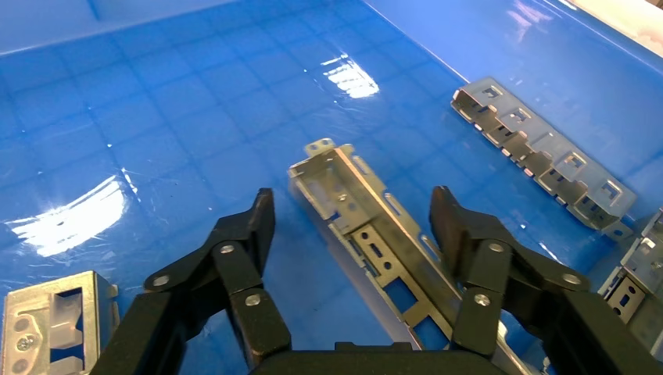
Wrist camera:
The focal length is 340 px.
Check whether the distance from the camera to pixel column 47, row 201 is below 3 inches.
Nope.
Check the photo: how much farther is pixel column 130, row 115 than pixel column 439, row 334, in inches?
1.8
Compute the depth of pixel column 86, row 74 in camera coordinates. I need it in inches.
8.2
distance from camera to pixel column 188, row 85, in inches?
8.4
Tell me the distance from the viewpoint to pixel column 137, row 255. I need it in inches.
6.0
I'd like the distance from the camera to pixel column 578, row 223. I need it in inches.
7.7
